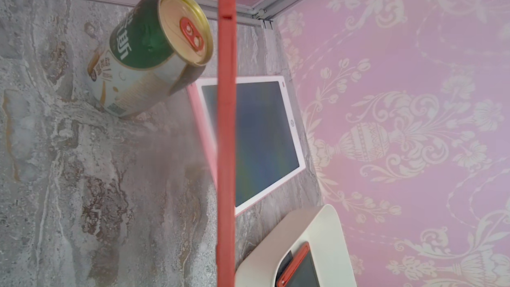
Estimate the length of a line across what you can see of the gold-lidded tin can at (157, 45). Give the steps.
Real span ≈ 11.4 cm
Endpoints: (91, 88), (205, 16)
Apparent span = √((205 - 91)² + (88 - 16)²) = 135 px
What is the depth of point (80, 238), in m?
0.237
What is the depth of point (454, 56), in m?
0.467
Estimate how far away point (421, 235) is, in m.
0.580
